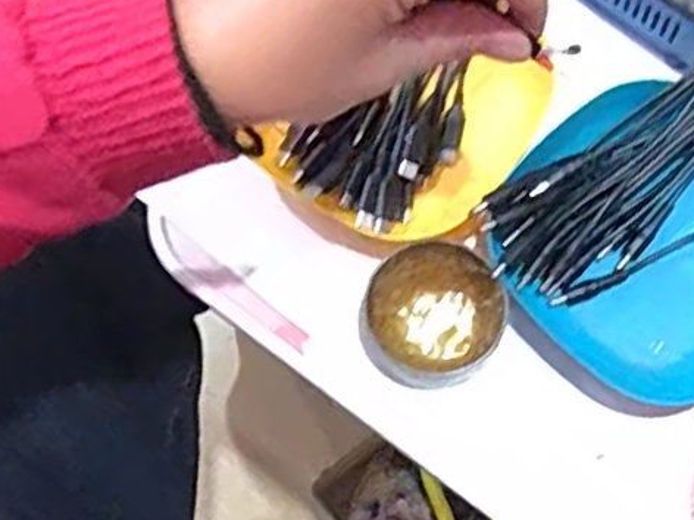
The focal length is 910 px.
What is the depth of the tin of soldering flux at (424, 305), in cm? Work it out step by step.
Opposite edges: (359, 312), (508, 312)
Actual size: about 6.8 cm
Size in pixels = 508 - 359 = 149 px
Depth = focal length * actual size / size in pixels = 910 * 6.8 / 149 = 41.5 cm
